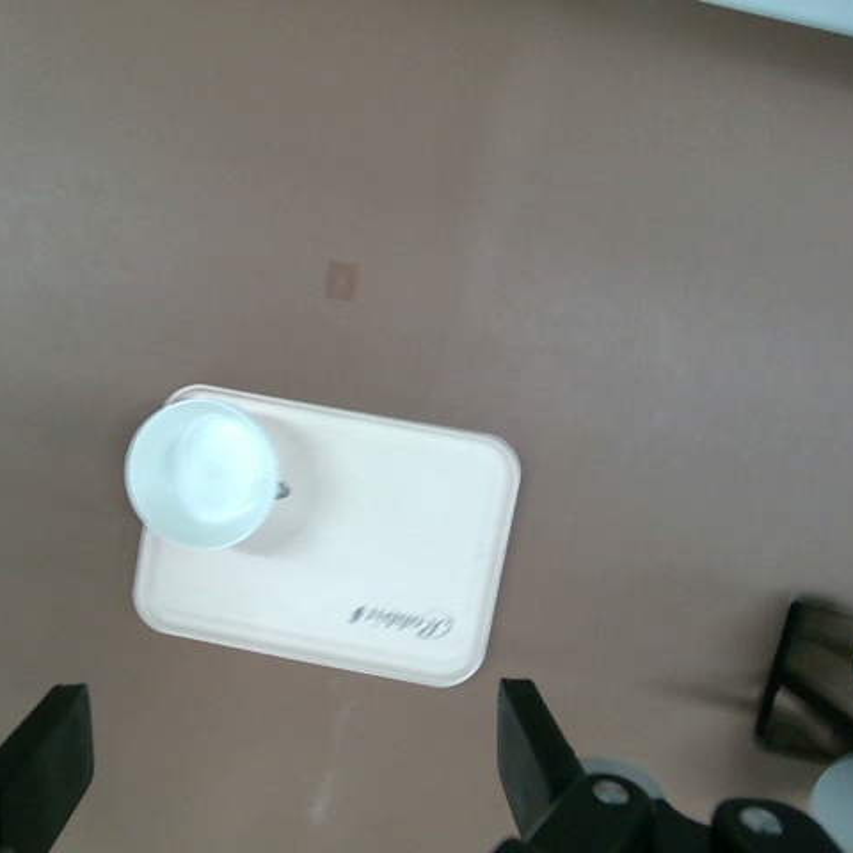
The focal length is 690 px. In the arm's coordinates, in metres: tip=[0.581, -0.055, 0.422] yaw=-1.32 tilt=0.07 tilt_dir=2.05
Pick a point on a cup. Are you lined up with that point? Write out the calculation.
Cup: pixel (203, 471)
Going straight down, the gripper lands at: (362, 455)
Offset right in the picture ≈ -0.132 m
Offset up in the picture ≈ -0.010 m
Picture right, in the arm's axes = (cos(yaw), sin(yaw)) = (cos(-1.32), sin(-1.32)) = (0.248, -0.969)
Picture up, in the arm's axes = (-sin(yaw), cos(yaw)) = (0.969, 0.248)
Move = offset right * picture right + offset up * picture up = -0.132 * (0.248, -0.969) + (-0.010) * (0.969, 0.248) = (-0.042, 0.125) m
Target = tip + move = (0.581, -0.055) + (-0.042, 0.125) = (0.539, 0.070) m
Length of the move = sqrt((-0.042)^2 + 0.125^2) = 0.132 m
Lined up (within 0.02 m)? 0.132 >= 0.02, so no
